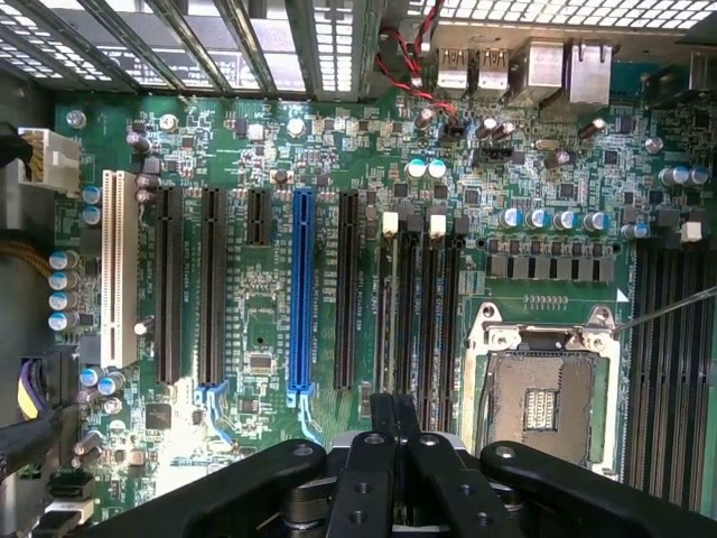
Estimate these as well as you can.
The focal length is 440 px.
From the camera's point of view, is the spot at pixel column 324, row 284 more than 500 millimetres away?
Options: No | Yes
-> No
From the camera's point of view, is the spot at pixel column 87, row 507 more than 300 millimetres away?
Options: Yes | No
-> No
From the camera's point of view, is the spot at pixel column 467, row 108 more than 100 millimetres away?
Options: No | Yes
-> Yes
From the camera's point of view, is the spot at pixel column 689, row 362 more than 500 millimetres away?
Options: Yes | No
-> No
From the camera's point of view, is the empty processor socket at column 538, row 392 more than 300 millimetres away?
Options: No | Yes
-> No
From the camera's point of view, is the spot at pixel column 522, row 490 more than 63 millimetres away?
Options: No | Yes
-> Yes
